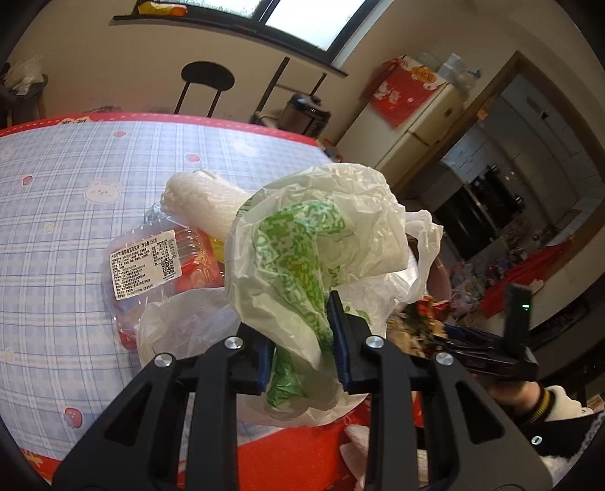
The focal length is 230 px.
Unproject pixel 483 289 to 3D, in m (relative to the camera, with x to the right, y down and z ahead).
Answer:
(2.109, 0.558, 2.084)

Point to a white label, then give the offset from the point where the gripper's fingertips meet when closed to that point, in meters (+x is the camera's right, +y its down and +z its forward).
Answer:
(151, 260), offset (-0.143, -0.017, 0.056)

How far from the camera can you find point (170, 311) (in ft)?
0.43

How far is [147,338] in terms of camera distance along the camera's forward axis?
121 mm

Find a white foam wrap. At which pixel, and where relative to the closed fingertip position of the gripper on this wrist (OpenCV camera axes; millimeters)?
(200,200), offset (-105, -77, 89)

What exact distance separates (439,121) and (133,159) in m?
1.88

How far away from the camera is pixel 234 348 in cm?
7.3

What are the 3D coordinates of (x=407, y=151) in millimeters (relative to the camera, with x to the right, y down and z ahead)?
(802, -697, 1573)

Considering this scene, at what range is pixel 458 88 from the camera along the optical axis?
46.96 inches

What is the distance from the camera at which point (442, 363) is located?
6.1 cm

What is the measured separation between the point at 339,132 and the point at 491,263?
242.2 cm

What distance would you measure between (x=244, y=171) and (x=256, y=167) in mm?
36

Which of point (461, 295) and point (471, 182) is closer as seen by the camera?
point (461, 295)

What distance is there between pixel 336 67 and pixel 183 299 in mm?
1840

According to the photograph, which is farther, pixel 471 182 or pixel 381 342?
pixel 471 182

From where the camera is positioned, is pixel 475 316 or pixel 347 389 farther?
pixel 475 316

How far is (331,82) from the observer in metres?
1.43

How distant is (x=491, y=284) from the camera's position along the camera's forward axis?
82.03 inches

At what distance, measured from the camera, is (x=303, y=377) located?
0.08m
